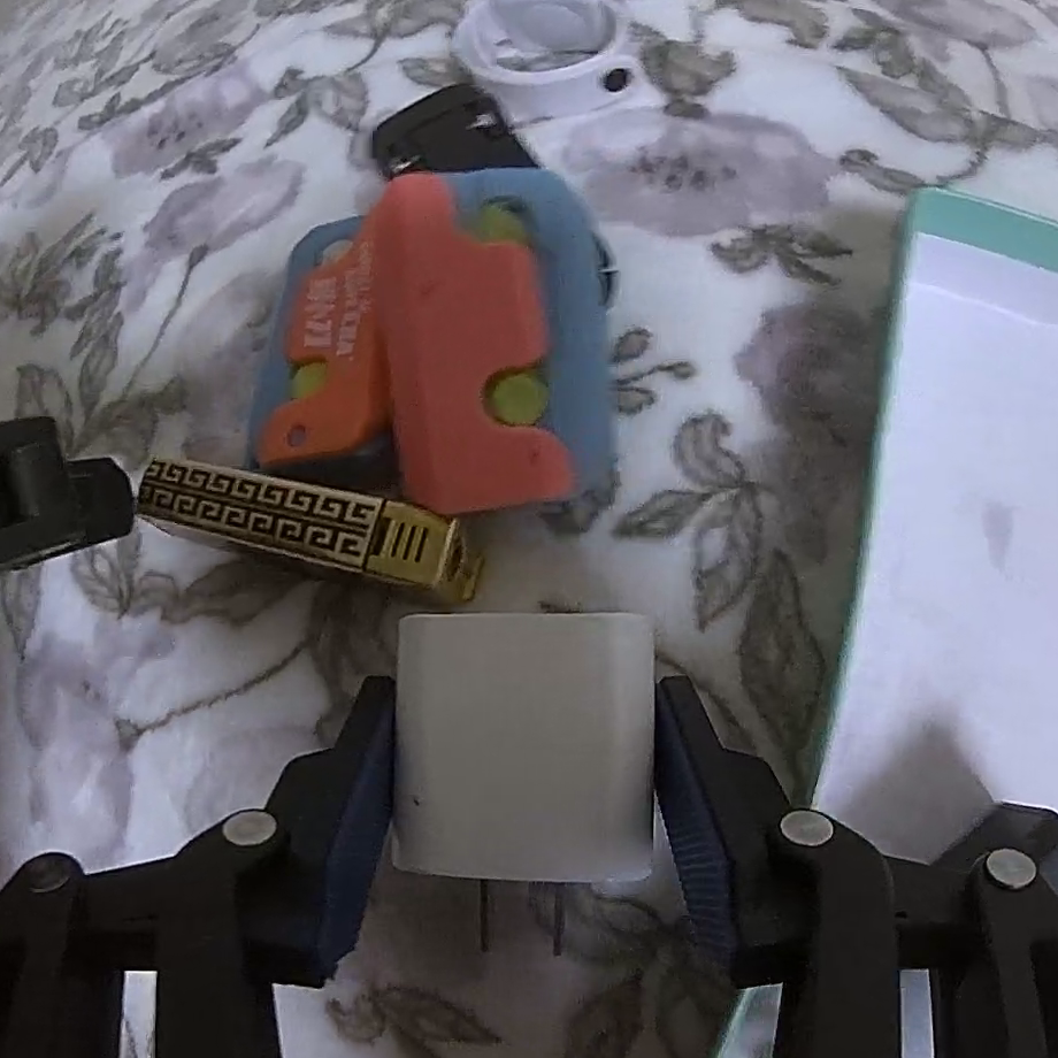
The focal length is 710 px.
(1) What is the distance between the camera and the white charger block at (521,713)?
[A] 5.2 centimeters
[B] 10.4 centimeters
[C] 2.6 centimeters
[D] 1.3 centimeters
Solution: [B]
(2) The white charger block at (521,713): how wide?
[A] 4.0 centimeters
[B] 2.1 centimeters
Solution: [A]
